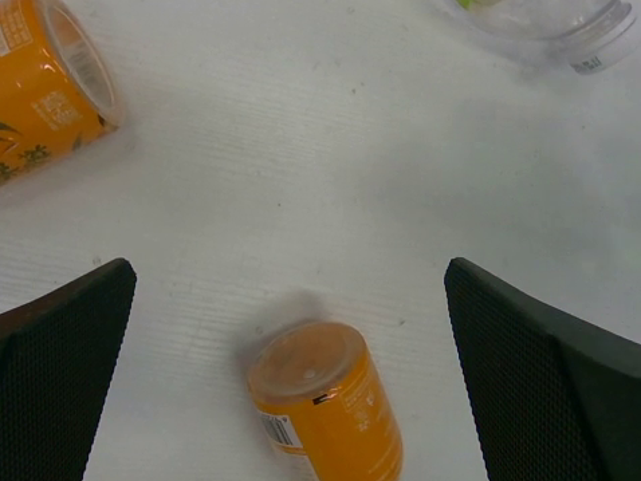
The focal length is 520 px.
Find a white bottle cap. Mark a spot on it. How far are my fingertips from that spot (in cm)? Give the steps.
Where the fingertips would meet: pixel (282, 297), depth ~ 14.8 cm
White bottle cap: pixel (614, 39), depth ~ 27.0 cm
Forward = object depth - fingertip depth = 27.0 - 14.8 = 12.2 cm
Right of the fingertips ~ 16.6 cm
Down from the fingertips ~ -11.4 cm
Straight-line distance = sqrt(forward**2 + right**2 + down**2) = sqrt(12.2**2 + 16.6**2 + (-11.4)**2) = 23.5 cm
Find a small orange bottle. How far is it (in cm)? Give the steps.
Location: (317, 390)
Edge pixels: (278, 455), (390, 411)
Size in the image = sqrt((390 - 278)**2 + (455 - 411)**2) = 120 px
Physical size ~ 5.7 cm
Depth = focal length * physical size / size in the image = 520 * 5.7 / 120 = 24.7 cm
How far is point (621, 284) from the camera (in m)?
0.355
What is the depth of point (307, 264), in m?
0.291
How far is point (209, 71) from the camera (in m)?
0.271
